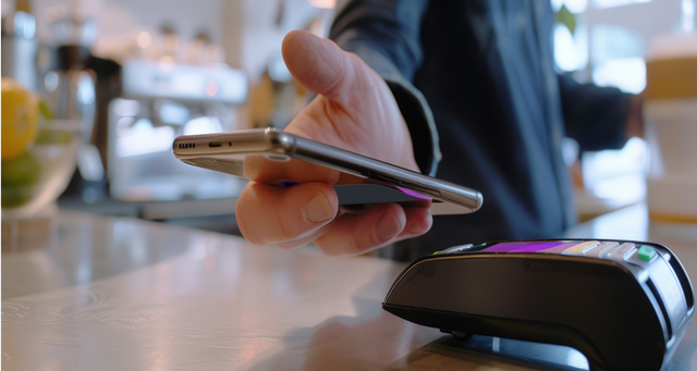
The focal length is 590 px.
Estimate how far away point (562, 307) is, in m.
0.251
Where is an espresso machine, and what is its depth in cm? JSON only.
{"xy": [164, 120], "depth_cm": 150.4}
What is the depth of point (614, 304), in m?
0.242
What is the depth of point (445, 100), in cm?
77.5
